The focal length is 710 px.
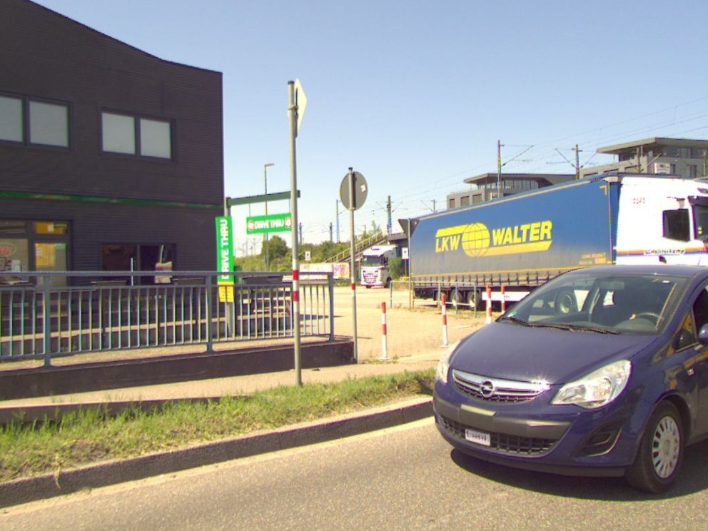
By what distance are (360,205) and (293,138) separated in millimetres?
4400

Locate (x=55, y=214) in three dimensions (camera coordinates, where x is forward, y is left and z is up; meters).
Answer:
(16.95, 7.41, 1.22)

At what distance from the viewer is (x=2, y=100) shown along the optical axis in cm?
1614

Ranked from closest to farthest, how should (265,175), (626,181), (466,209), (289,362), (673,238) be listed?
(289,362) < (673,238) < (626,181) < (466,209) < (265,175)

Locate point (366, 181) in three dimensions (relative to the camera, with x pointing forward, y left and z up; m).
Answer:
(11.01, -0.17, 1.25)

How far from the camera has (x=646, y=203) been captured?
1993 centimetres

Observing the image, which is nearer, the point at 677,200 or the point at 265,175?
the point at 677,200

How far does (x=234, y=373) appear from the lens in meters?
9.33

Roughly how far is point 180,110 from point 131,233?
3.84m

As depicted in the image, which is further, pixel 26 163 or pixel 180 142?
pixel 180 142

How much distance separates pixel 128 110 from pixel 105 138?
1.02 meters

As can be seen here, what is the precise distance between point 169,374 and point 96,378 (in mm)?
950

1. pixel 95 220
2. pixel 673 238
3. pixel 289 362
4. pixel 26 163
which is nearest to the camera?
pixel 289 362

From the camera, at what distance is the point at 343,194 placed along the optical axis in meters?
11.3

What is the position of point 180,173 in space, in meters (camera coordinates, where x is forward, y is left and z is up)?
(19.87, 4.99, 2.52)

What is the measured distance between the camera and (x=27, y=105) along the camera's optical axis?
1651 cm

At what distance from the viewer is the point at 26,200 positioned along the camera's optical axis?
1643 cm

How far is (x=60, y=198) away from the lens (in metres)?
17.0

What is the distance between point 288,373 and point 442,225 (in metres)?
21.9

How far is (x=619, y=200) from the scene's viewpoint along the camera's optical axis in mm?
21011

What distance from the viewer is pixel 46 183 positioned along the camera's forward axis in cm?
1680

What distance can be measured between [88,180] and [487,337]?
14.7 metres

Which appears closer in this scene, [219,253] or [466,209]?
[219,253]
